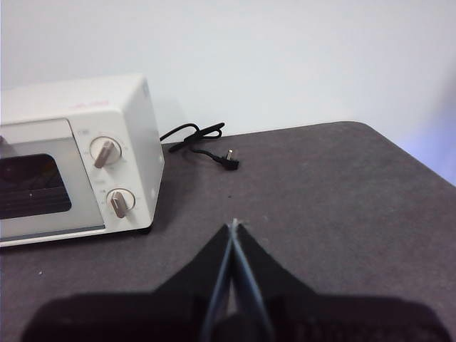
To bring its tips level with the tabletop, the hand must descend 22.2 centimetres.
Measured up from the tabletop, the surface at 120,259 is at 0.0 centimetres.
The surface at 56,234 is 3.4 centimetres above the tabletop.
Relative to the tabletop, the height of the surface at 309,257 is 0.0 centimetres.
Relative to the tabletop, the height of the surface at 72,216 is 6.0 centimetres.
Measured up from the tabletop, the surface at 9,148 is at 16.8 centimetres.
